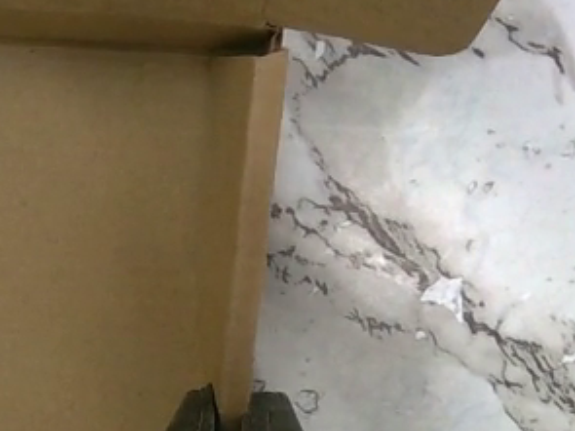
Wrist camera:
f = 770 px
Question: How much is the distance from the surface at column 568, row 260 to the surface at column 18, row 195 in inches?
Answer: 4.4 inches.

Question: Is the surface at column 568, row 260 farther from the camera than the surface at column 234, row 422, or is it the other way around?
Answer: The surface at column 568, row 260.

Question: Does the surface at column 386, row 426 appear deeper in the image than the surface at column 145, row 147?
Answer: Yes.

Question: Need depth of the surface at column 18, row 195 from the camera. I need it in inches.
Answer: 5.5 inches.

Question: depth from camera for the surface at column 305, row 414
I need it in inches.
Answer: 6.4 inches.

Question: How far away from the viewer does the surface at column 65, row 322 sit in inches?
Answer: 5.8 inches.

